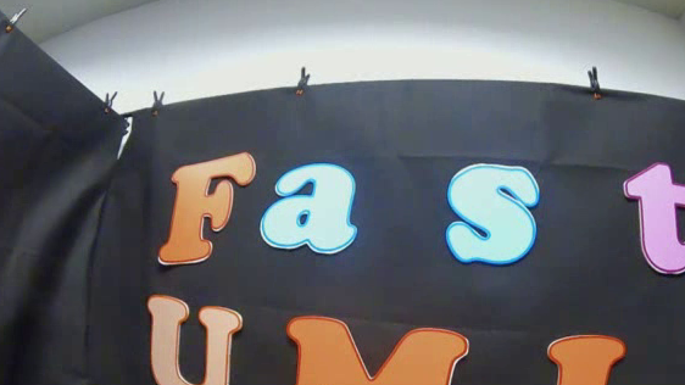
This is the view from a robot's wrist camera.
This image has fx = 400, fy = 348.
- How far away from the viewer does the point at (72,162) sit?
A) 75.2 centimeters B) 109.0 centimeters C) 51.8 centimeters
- B
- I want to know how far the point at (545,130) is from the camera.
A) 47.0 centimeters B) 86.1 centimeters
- B
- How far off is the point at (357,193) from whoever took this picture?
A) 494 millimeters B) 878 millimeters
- B
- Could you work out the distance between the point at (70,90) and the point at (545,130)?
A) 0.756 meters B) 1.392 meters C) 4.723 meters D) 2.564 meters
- B
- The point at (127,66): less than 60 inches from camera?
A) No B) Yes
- A
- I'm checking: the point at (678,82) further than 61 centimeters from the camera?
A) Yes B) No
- A
